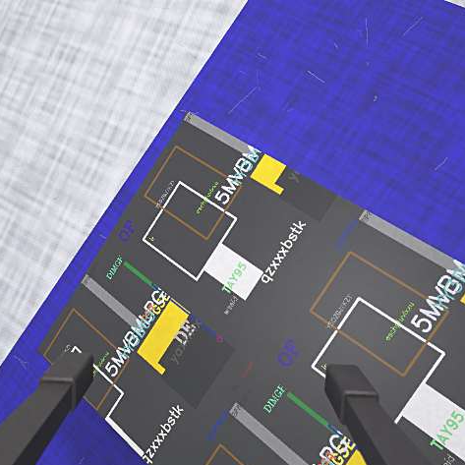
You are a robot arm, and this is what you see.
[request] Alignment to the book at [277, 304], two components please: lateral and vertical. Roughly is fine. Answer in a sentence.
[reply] Shift 3 centimetres to the right and 0 centimetres up.
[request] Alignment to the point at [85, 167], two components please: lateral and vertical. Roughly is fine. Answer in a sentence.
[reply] Shift 8 centimetres to the left and 6 centimetres up.
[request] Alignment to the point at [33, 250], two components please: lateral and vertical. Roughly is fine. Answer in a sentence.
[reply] Shift 11 centimetres to the left and 1 centimetre up.
